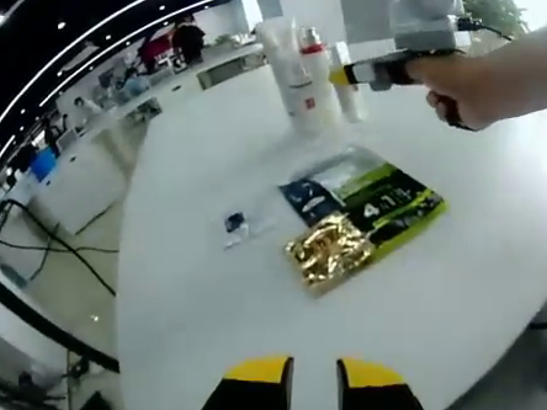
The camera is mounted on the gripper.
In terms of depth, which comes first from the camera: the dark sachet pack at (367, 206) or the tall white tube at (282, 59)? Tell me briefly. The dark sachet pack is closer to the camera.
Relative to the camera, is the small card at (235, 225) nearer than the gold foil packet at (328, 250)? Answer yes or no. no
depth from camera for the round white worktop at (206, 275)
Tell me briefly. Maybe 237 mm.
